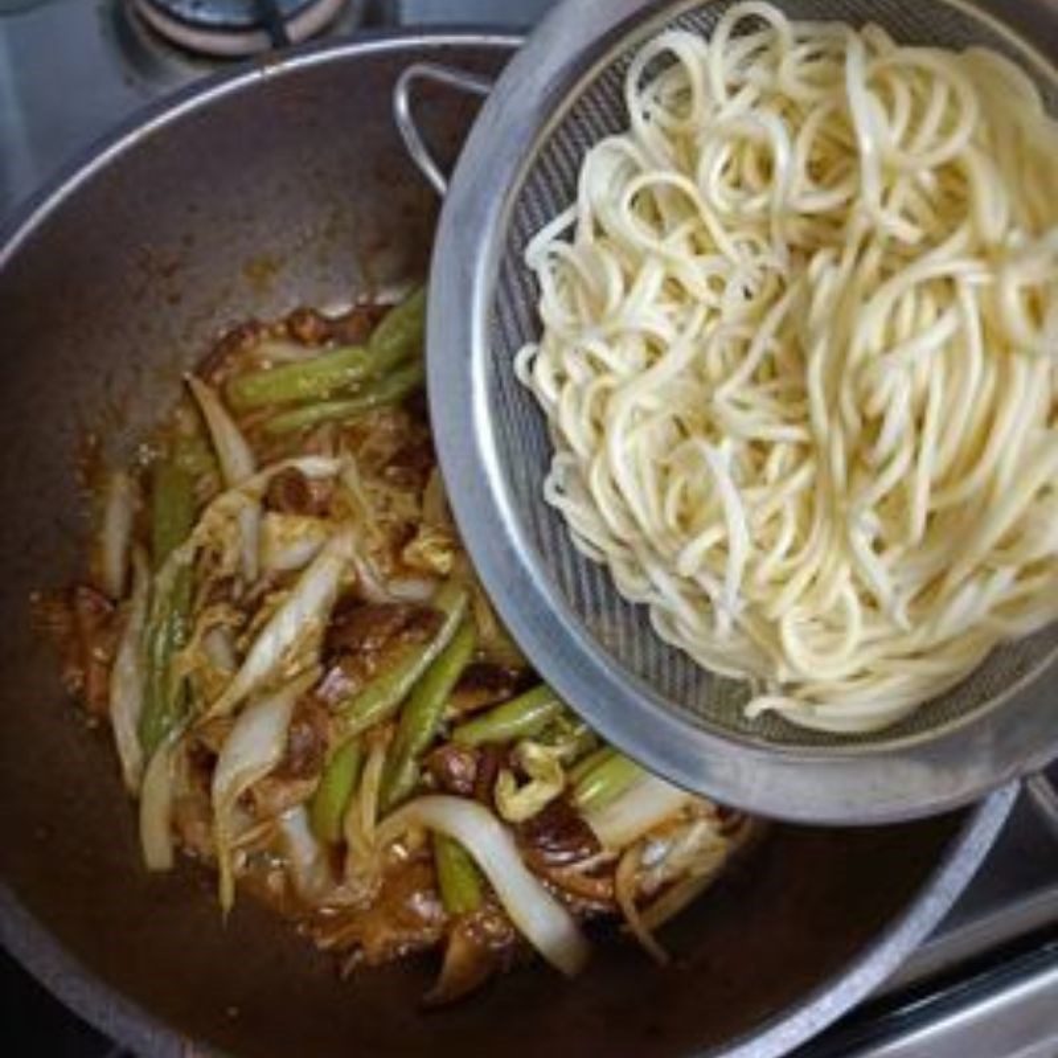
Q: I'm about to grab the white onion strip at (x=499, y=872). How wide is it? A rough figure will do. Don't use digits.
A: Twelve millimetres.
